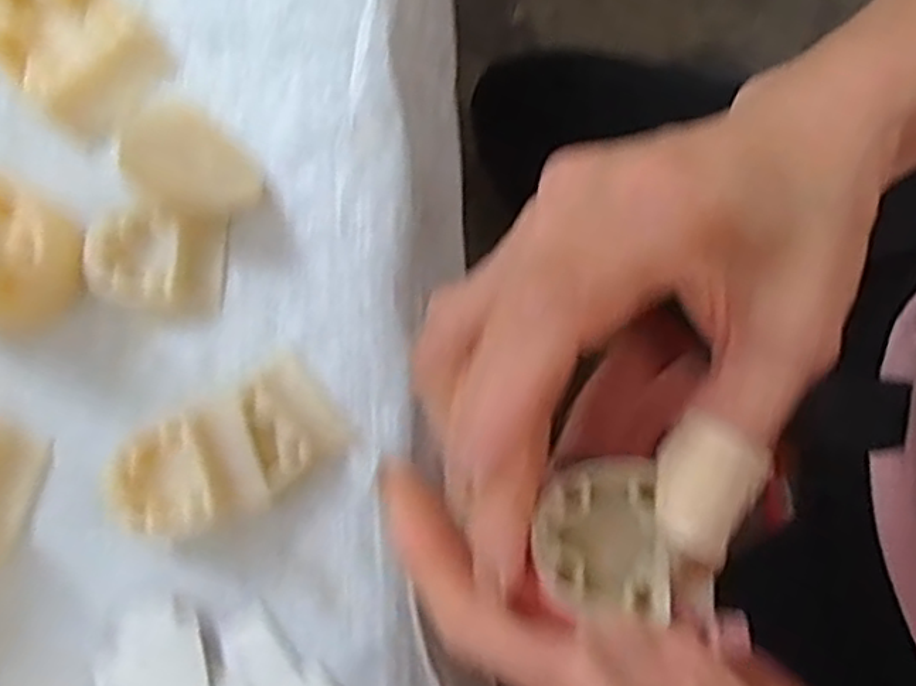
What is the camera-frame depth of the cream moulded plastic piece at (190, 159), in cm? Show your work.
Opposite edges: (118, 164), (258, 164)
Physical size parallel to the image plane: about 4.6 cm
Apparent size = 258 - 118 = 140 px
Focal length: about 840 px
Distance from the camera = focal length * physical size / apparent size = 840 * 4.6 / 140 = 27.6 cm
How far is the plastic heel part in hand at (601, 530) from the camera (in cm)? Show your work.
Opposite edges: (601, 458), (601, 613)
Physical size parallel to the image plane: about 3.3 cm
Apparent size = 613 - 458 = 155 px
Distance from the camera = focal length * physical size / apparent size = 840 * 3.3 / 155 = 17.9 cm
